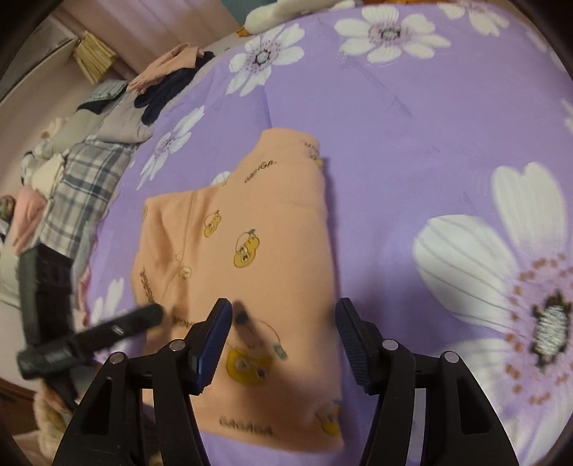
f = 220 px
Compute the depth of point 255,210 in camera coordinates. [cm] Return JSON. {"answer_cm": 14.5}
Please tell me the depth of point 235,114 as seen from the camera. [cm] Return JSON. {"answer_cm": 34.3}
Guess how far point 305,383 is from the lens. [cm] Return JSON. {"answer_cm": 9.6}
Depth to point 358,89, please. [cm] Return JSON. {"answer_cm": 21.7}
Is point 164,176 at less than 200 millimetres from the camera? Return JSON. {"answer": false}
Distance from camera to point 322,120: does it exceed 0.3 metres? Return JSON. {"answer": false}
